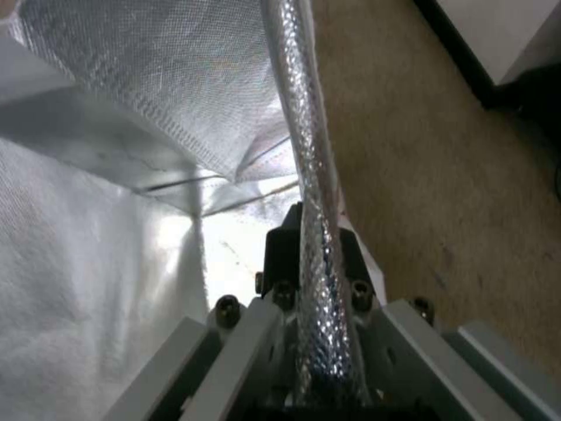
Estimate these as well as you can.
> How much greater is the camera distance to point [424, 173] than to point [428, 279] (centimeters)?
10.3
> From the camera's point of view, is point [460, 285] more than 130 cm away? Yes or no?
No.
> Find the depth of point [465, 149]. Report lengths in centimeters.
72.5
> Point [360, 128] — depth (centimeters)?
71.0
